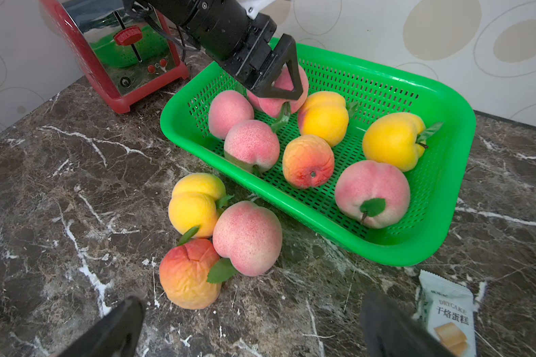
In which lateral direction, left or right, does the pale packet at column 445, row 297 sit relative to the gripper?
From what I can see, right.

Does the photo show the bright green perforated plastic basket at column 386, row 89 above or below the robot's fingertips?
The bright green perforated plastic basket at column 386, row 89 appears above the robot's fingertips in the photo.

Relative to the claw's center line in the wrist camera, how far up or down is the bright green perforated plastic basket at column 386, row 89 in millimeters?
41 mm up relative to the gripper axis.

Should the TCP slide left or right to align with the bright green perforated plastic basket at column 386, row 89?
Confirmed: right.

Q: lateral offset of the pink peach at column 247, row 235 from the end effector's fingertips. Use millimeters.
For the pink peach at column 247, row 235: 9 mm to the left.

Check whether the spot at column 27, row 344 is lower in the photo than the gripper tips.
Yes.

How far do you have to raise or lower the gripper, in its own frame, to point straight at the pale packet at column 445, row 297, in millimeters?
The TCP, moving up or down in the tool frame to center on the pale packet at column 445, row 297, needs to go 138 mm down.

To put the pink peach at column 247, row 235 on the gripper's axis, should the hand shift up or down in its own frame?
To aim directly at the pink peach at column 247, row 235, the end effector must shift, in its own frame, down.

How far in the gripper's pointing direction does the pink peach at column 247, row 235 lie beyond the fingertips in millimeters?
Looks like 132 mm.

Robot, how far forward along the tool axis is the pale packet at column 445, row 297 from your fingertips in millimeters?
108 mm forward.

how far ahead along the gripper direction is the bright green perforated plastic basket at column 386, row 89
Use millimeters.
301 mm along the approach axis.

